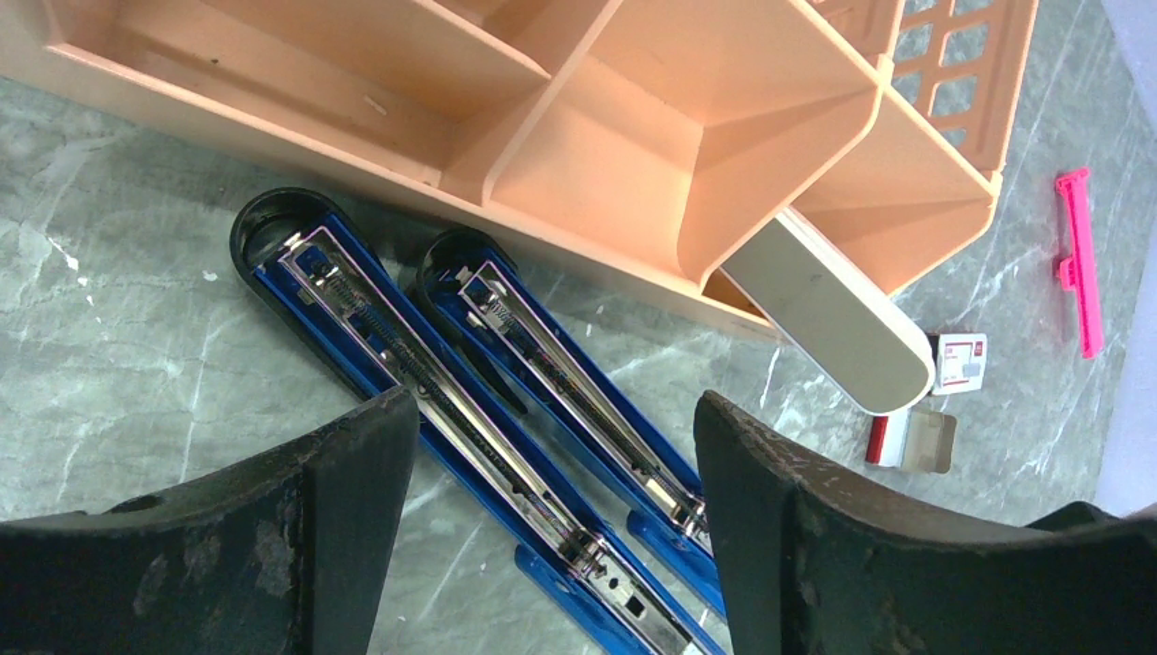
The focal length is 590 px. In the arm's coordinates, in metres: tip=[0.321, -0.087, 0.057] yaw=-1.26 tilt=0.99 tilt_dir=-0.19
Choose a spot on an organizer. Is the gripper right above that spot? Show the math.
Organizer: at (609, 128)
Going straight down, the gripper lands at: (490, 383)
Offset right in the image ≈ 0.035 m
Offset up in the image ≈ 0.078 m
Image right, in the arm's axes = (cos(yaw), sin(yaw)) = (cos(-1.26), sin(-1.26)) = (0.306, -0.952)
Image up, in the arm's axes = (-sin(yaw), cos(yaw)) = (0.952, 0.306)
Move = offset right · image right + offset up · image up = 0.035 · (0.306, -0.952) + 0.078 · (0.952, 0.306) = (0.085, -0.009) m
Goal = tip + move = (0.321, -0.087) + (0.085, -0.009) = (0.406, -0.096) m
Distance to move = √(0.085² + (-0.009)²) = 0.085 m
Lined up (within 0.02 m)? 0.085 ≥ 0.02, so no
